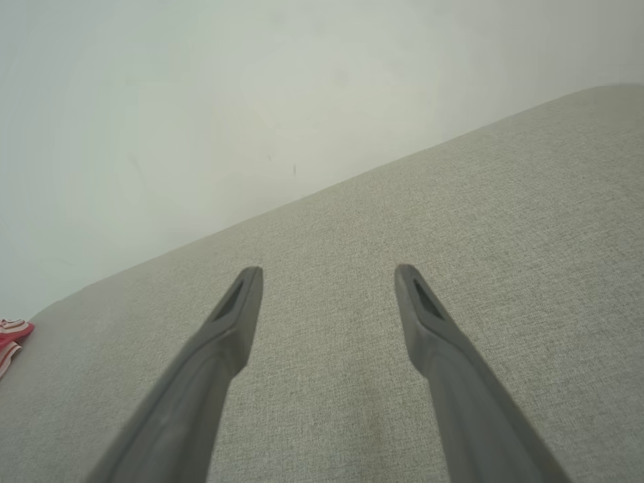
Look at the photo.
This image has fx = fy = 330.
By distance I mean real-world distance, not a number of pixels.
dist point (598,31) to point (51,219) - 110.5 centimeters
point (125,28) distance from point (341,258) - 55.6 centimeters
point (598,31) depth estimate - 51.5 centimeters
